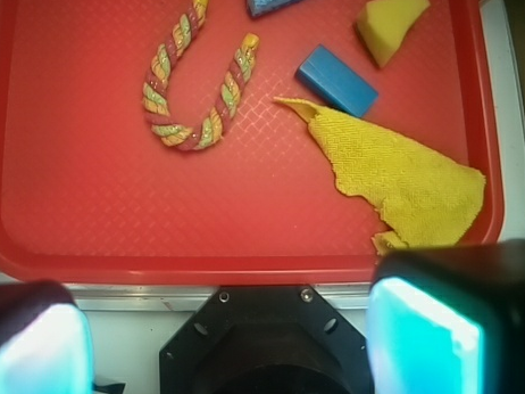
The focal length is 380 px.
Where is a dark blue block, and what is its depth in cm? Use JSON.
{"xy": [338, 81], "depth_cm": 28.2}
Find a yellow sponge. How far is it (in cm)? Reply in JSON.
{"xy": [391, 21], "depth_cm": 27.9}
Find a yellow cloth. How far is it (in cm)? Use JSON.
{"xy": [406, 177], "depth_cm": 27.3}
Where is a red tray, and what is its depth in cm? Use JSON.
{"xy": [92, 239], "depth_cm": 27.6}
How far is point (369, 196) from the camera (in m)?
0.279
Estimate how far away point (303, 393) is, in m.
0.179
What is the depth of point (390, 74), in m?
0.295
